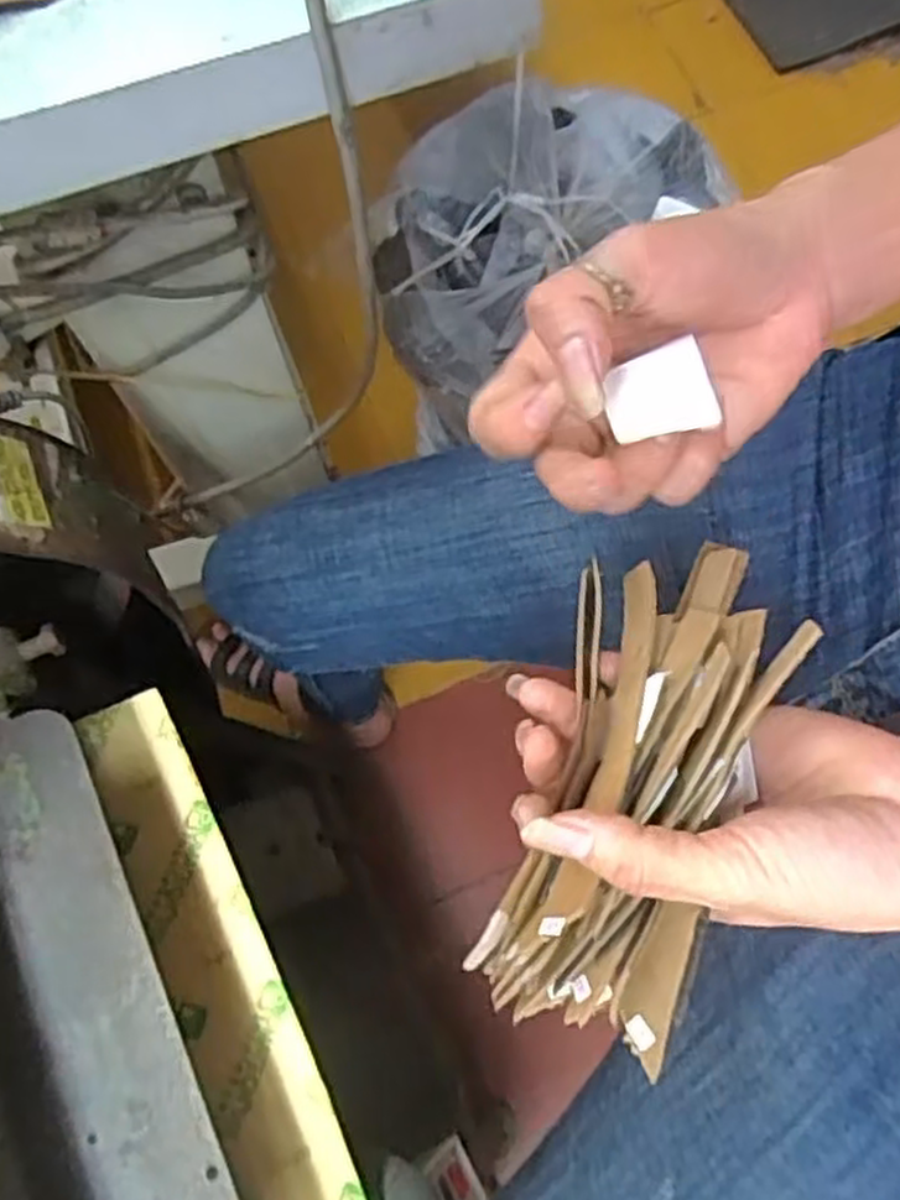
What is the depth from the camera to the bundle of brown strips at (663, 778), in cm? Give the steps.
Opposite edges: (721, 543), (548, 1012)
Physical span across the line of sight ~ 15.0 cm
Apparent span = sqrt((721 - 548)**2 + (1012 - 543)**2) = 500 px
Focal length ~ 960 px
Distance = focal length * physical span / apparent span = 960 * 15.0 / 500 = 28.8 cm
